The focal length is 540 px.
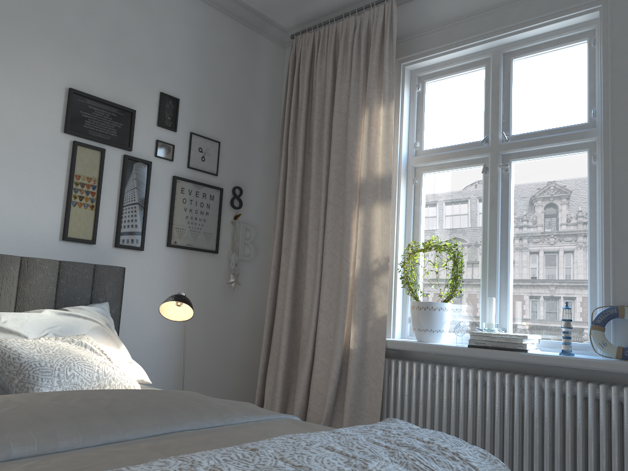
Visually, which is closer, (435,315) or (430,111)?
(435,315)

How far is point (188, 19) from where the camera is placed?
3.29 meters

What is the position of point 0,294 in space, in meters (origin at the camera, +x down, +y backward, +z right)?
(0.21, -2.30, -1.33)

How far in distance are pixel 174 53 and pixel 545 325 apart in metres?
2.53

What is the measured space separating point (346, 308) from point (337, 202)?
0.61 m

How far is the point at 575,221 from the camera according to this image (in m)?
2.60

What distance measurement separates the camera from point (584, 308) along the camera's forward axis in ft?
8.30

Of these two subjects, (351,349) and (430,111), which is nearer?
(351,349)

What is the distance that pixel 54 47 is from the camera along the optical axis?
2673mm

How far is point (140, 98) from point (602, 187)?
240 cm

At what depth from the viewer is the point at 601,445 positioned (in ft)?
7.14

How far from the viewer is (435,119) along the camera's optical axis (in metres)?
3.18

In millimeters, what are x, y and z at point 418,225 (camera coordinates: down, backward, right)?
(-112, -3136, 603)

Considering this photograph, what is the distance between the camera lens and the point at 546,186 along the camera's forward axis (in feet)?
8.91

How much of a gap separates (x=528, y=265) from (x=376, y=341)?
2.82 feet

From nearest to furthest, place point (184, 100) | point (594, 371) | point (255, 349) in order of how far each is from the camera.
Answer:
point (594, 371), point (184, 100), point (255, 349)

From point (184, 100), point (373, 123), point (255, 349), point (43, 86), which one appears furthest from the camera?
point (255, 349)

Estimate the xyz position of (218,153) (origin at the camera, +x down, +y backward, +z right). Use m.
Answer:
(-0.58, -3.42, -0.60)

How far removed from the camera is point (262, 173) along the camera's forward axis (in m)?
3.71

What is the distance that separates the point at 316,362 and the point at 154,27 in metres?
2.11

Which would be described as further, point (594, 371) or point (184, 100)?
point (184, 100)

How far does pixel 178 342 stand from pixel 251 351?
58 centimetres

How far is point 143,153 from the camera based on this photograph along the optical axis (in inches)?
119
